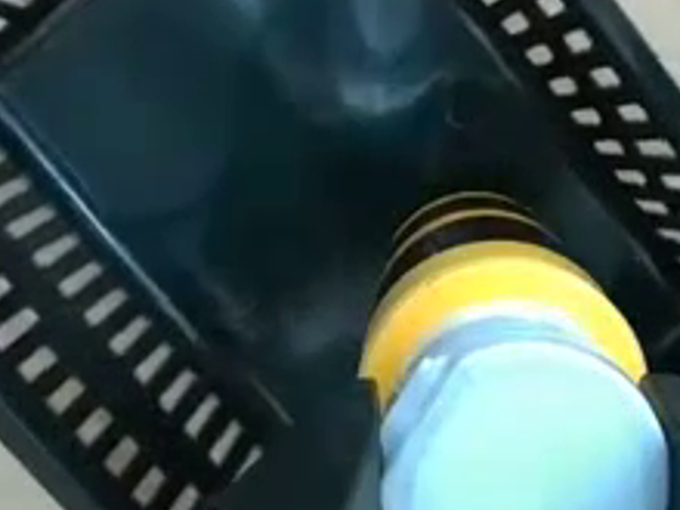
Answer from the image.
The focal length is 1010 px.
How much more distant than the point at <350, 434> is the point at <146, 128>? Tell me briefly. The difference in camera distance, the point at <146, 128> minus the point at <350, 434>, is 4.4 inches.
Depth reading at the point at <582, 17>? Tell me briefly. From where the picture was taken, the point at <582, 17> is about 5.5 inches away.
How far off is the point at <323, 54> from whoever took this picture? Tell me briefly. The depth of the point at <323, 54> is 7.7 inches.
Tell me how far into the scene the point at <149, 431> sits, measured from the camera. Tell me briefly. The range from the camera to the point at <149, 431> is 7.1 inches.
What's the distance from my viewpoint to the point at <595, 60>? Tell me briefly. The z-distance from the camera to the point at <595, 60> is 5.9 inches.
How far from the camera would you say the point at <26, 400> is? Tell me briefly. Relative to the camera, the point at <26, 400> sits at a depth of 6.4 inches.
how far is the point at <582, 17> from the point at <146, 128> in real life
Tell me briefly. The estimated distance from the point at <582, 17> to the point at <146, 128> is 3.8 inches.
